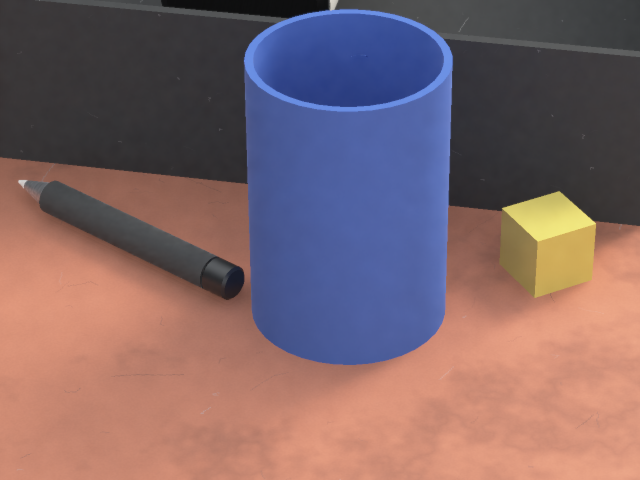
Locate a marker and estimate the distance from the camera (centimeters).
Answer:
(138, 238), 85.2 centimeters

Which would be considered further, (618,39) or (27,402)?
(618,39)

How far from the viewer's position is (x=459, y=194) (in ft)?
2.907

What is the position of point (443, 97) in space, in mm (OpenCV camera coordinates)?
(42, -49, 765)

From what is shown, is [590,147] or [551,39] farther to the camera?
[551,39]

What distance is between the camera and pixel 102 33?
879mm

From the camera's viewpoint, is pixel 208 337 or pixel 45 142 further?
pixel 45 142

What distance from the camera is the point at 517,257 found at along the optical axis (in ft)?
2.757

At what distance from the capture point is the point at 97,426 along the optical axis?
0.775 m

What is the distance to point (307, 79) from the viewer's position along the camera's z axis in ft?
2.667

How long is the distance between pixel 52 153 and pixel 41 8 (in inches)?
2.64

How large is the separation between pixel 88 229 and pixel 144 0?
0.195 m

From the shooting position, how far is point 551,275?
0.835 m

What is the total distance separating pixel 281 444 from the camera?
766mm

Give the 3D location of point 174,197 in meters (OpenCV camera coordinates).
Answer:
(-0.058, -0.017, 0.896)

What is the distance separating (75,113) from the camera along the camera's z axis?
2.962 feet

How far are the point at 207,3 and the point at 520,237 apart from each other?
0.197 meters

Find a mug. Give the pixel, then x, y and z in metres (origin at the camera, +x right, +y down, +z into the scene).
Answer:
(348, 184), at (0.010, -0.019, 0.760)

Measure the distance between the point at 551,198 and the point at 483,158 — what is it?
1.57 inches
